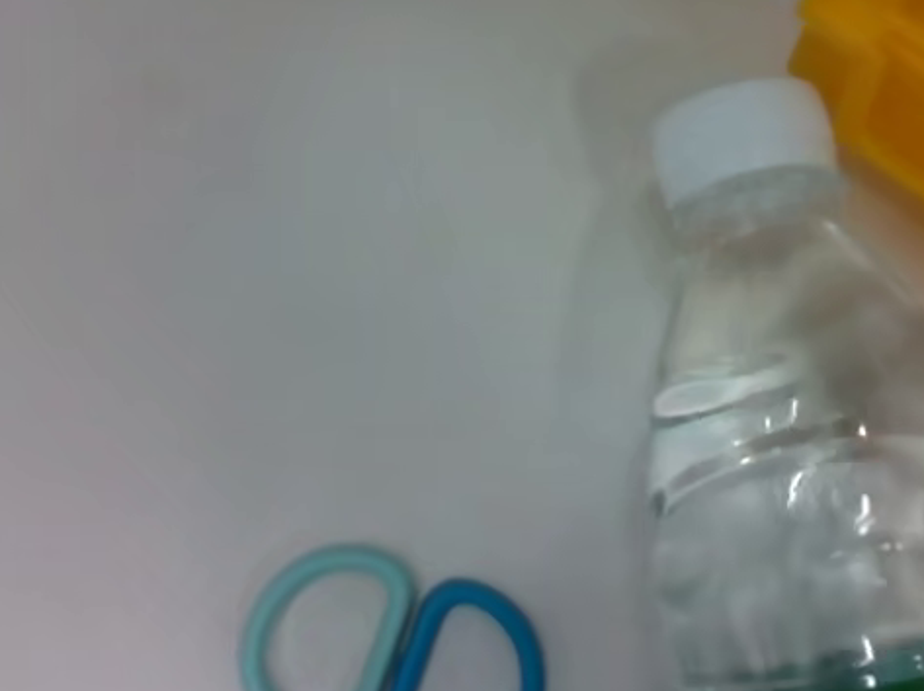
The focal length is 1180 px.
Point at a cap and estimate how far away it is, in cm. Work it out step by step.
Position in the image: (743, 127)
Edges: (655, 155), (827, 117)
Size in pixels = √((827 − 655)² + (155 − 117)²) = 176 px
True size ≈ 3.0 cm
Distance = focal length × true size ÷ size in pixels = 1180 × 3.0 ÷ 176 = 20.1 cm
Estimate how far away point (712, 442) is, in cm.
18.7
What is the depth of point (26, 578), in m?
0.21
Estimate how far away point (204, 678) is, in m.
0.21
